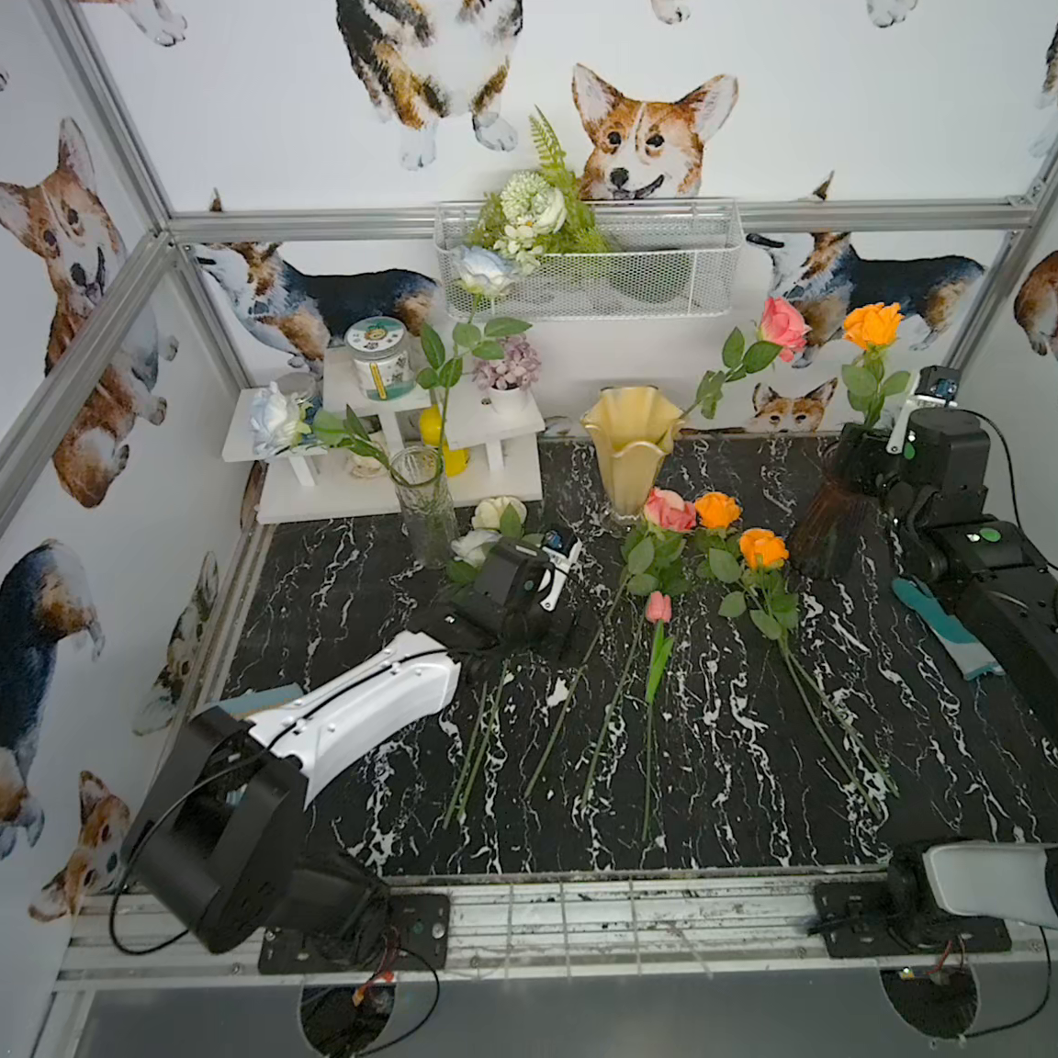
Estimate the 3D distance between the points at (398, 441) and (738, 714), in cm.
65.8
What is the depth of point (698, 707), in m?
0.92
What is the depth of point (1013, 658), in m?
0.52
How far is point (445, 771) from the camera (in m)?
0.87
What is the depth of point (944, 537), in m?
0.57
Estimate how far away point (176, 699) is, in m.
0.97
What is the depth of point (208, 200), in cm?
92.4
